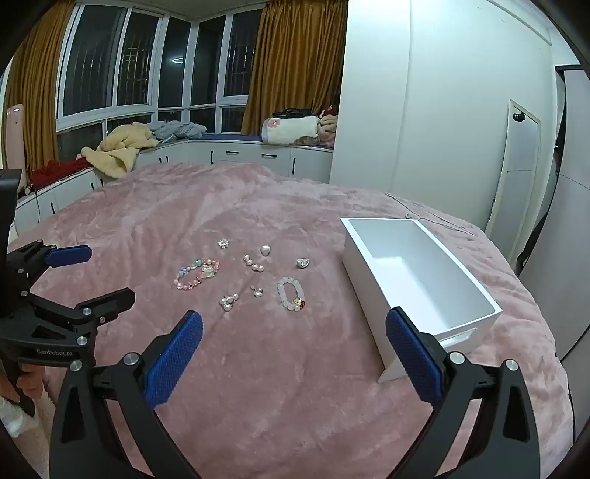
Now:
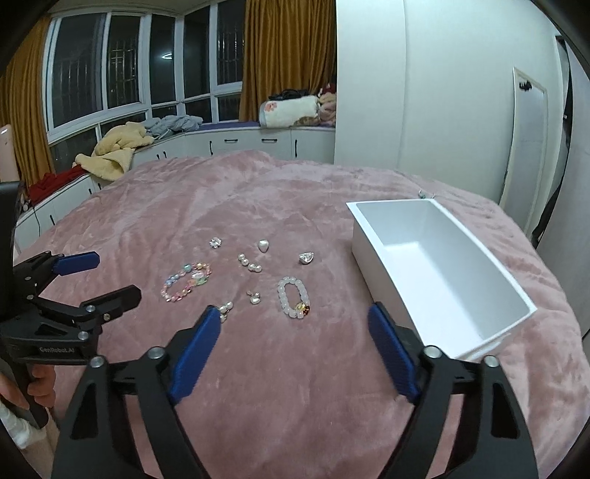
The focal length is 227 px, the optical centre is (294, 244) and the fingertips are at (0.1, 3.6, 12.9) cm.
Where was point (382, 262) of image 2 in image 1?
[372, 271]
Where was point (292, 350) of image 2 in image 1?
[289, 336]
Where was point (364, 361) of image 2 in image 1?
[351, 348]
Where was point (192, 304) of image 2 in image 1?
[202, 293]
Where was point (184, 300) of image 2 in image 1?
[194, 289]
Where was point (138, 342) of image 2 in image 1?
[151, 322]
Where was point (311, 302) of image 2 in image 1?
[306, 298]
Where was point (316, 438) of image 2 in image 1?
[309, 410]
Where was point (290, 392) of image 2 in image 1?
[287, 370]
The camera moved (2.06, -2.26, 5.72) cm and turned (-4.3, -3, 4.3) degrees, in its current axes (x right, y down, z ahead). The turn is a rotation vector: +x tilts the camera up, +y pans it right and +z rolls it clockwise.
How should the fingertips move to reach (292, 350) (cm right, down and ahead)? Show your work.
In image 1: (289, 336)
Lens distortion: too large to triangulate
Estimated depth: about 25.0 cm
Right of the camera: about -0.2 cm
Down from the camera: about 12.7 cm
From the fingertips = (right, down, depth) - fingertips = (-0.2, 12.7, 25.0) - (0.1, 3.6, 12.9) = (-0.3, 9.1, 12.1) cm
Is that point where the fingertips would close? no
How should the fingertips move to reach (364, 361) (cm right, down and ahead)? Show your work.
In image 1: (351, 348)
Lens distortion: too large to triangulate
Estimated depth: about 23.7 cm
Right of the camera: about 8.4 cm
Down from the camera: about 14.0 cm
From the fingertips = (right, down, depth) - fingertips = (8.4, 14.0, 23.7) - (0.1, 3.6, 12.9) = (8.3, 10.4, 10.8) cm
Is that point where the fingertips would close? no
